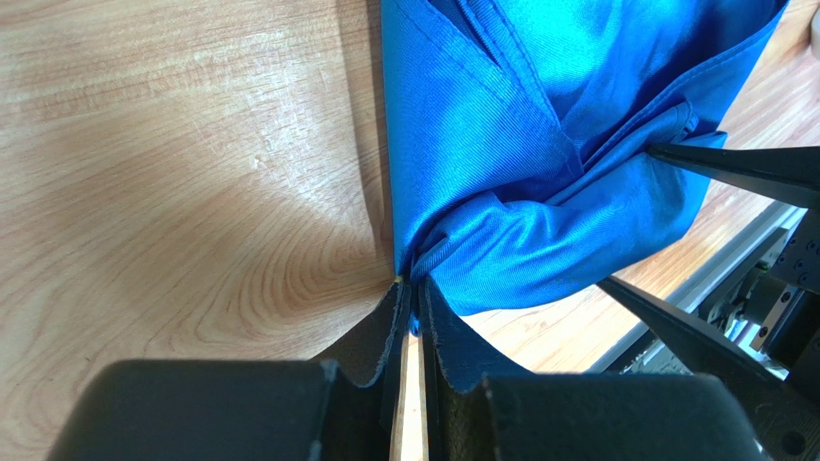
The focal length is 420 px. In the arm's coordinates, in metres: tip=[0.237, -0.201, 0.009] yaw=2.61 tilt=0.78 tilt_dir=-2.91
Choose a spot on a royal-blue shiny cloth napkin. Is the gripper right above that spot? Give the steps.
Royal-blue shiny cloth napkin: pixel (539, 87)
Where the gripper would land: (407, 282)
Offset right in the image ≈ 0.058 m
Offset up in the image ≈ 0.068 m
Image right, in the arm's axes = (cos(yaw), sin(yaw)) = (cos(2.61), sin(2.61)) = (-0.862, 0.507)
Image up, in the arm's axes = (-sin(yaw), cos(yaw)) = (-0.507, -0.862)
Move = offset right × image right + offset up × image up = 0.058 × (-0.862, 0.507) + 0.068 × (-0.507, -0.862) = (-0.084, -0.029) m
Goal = tip + move = (0.237, -0.201) + (-0.084, -0.029) = (0.153, -0.230) m
Length of the move = √((-0.084)² + (-0.029)²) = 0.089 m
Lined up (within 0.02 m)? 0.089 ≥ 0.02, so no
